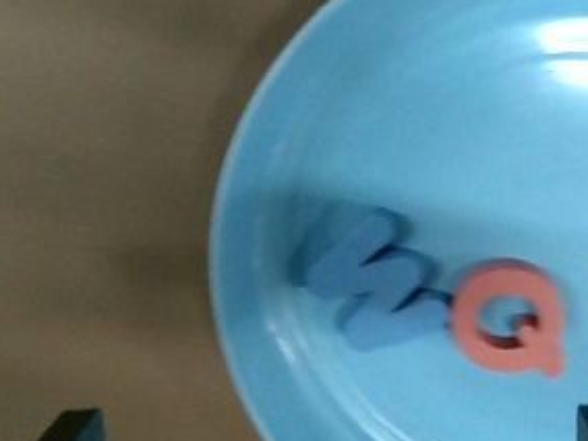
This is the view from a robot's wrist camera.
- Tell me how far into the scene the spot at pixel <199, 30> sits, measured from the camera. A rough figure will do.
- Approx. 23 centimeters
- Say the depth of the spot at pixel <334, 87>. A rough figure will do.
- Approx. 22 centimeters
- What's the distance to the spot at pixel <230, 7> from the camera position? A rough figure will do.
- Approx. 23 centimeters
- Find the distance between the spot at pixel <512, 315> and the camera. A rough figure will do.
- Approx. 23 centimeters
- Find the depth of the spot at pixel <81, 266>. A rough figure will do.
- Approx. 26 centimeters
